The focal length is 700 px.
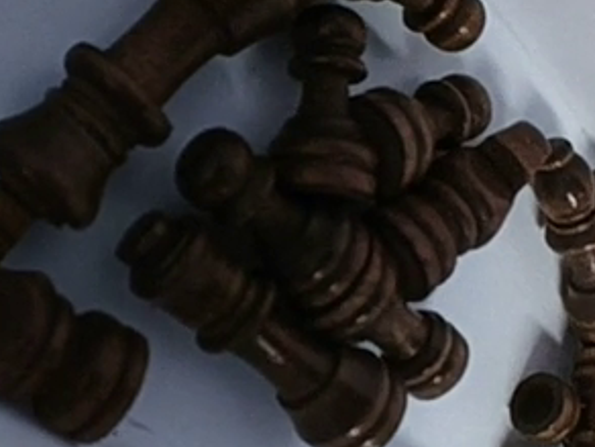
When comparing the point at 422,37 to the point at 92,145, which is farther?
the point at 422,37

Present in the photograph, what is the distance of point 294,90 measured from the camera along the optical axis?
0.10 m

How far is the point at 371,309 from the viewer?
0.10 metres

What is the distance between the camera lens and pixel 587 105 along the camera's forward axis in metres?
0.14

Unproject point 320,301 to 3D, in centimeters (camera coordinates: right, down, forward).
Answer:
(0.3, 1.0, 9.5)

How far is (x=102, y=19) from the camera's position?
89 millimetres

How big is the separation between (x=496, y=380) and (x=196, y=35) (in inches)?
3.66

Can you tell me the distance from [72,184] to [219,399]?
4.4cm

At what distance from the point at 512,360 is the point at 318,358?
5.9cm

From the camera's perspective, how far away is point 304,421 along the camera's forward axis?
101 mm

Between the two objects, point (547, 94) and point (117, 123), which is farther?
point (547, 94)

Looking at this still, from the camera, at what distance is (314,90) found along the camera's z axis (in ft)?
0.32

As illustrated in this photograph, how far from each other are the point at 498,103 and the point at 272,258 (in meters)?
0.06

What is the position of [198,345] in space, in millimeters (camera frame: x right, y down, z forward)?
(-14, 17, 95)

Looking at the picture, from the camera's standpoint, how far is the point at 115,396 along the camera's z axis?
80 mm

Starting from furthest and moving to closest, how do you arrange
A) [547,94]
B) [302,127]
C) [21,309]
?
[547,94] > [302,127] > [21,309]

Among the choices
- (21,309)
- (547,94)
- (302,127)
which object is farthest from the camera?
(547,94)

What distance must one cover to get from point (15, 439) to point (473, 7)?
89 mm

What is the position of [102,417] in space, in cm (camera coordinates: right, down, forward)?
(-2.3, 2.3, 8.0)

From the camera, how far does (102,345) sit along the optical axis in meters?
0.08

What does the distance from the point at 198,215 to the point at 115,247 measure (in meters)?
0.01

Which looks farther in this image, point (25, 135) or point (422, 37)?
point (422, 37)

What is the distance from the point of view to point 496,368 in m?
0.14
